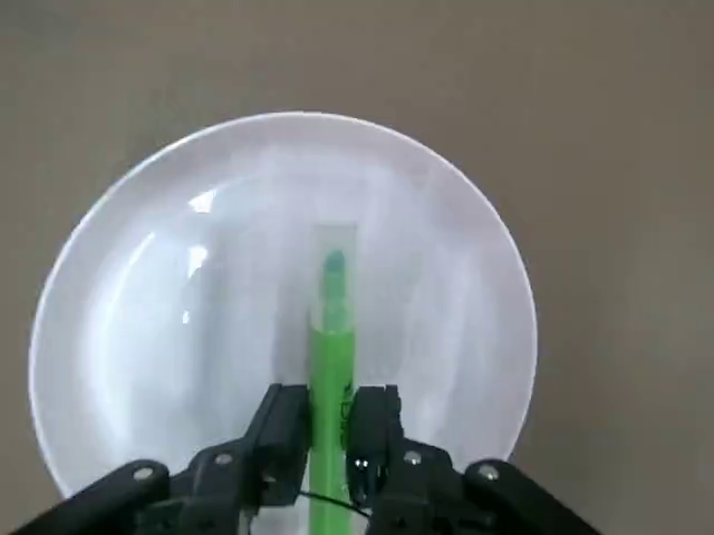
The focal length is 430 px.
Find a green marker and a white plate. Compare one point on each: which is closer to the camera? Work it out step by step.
Green marker: at (333, 362), depth ≈ 13.1 cm
White plate: at (172, 311), depth ≈ 15.5 cm
Comparison: 13.1 < 15.5
Closer: green marker
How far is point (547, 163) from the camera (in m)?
0.190
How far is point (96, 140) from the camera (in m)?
0.152
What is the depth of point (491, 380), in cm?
18.3
